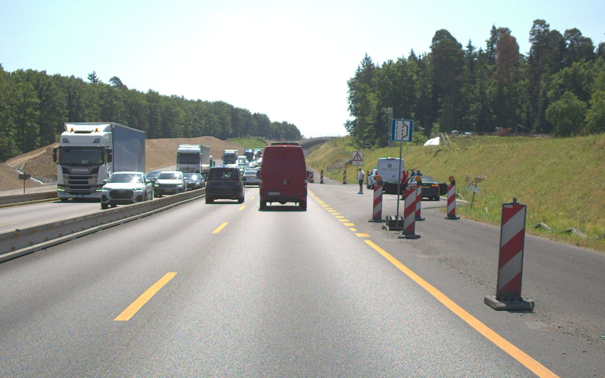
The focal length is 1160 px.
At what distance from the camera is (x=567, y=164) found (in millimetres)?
53841

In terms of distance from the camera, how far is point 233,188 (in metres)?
55.4

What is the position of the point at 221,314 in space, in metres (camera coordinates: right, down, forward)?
(-0.89, 1.37, 12.74)

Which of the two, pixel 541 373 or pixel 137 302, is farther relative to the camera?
pixel 137 302

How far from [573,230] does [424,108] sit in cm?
526

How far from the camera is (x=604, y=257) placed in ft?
73.3

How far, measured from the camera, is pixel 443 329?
1162 cm

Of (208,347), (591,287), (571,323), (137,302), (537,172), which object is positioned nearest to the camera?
(208,347)

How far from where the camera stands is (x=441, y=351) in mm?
10302

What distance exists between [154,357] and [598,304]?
671cm

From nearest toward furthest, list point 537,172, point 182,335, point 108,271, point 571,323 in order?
point 182,335 → point 571,323 → point 108,271 → point 537,172

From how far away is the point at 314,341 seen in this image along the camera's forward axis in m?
10.7

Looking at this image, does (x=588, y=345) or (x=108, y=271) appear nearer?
(x=588, y=345)

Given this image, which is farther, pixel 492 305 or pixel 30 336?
pixel 492 305

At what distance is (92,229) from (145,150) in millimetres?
41532

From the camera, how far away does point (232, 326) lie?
11.7 meters

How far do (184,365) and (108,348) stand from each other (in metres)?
1.20

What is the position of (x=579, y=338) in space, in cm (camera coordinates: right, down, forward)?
(265, 142, 1112)

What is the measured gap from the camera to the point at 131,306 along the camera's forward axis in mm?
13505

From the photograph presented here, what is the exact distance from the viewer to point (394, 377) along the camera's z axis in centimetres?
886

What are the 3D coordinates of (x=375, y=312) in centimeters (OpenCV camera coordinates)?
(82, 139, 1318)

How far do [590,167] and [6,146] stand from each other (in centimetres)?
2452

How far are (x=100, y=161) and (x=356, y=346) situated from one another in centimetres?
4950
